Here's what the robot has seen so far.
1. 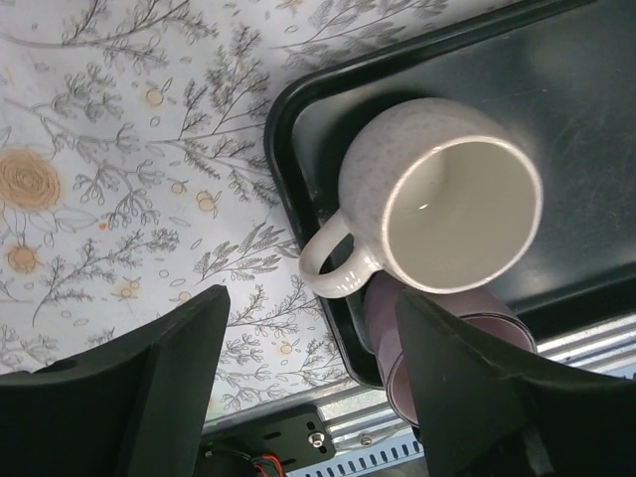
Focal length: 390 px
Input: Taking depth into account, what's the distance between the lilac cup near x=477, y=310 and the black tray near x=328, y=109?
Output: 0.141 meters
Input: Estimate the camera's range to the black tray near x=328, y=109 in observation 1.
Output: 0.230 meters
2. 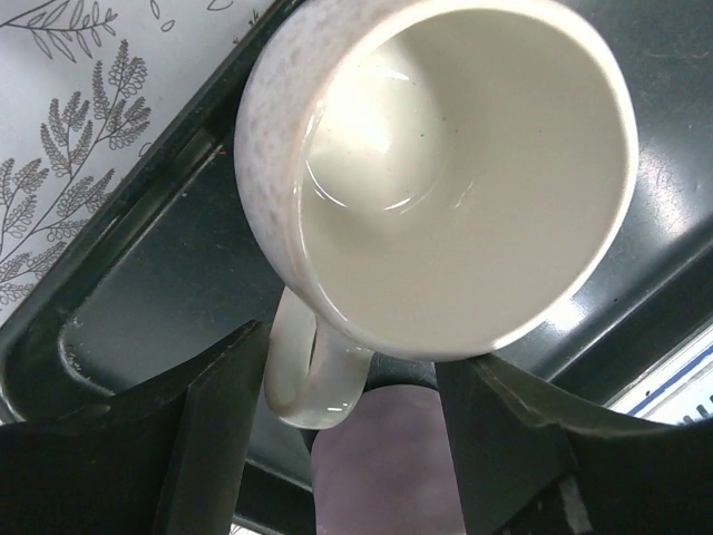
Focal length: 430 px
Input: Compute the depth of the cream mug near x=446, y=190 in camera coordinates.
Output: 0.142 meters
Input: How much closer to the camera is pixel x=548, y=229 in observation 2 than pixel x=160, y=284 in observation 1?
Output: 0.157 meters
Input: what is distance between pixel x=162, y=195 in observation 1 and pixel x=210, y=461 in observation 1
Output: 0.225 meters
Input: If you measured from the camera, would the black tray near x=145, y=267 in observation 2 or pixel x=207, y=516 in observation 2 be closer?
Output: pixel x=207, y=516 in observation 2
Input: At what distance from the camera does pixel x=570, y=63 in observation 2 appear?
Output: 0.089 meters
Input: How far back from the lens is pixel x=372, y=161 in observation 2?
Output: 0.146 meters
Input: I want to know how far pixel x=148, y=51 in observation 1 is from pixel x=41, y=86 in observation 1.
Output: 0.063 meters
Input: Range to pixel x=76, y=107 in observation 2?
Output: 0.139 meters
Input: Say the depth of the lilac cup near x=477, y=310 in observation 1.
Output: 0.203 meters
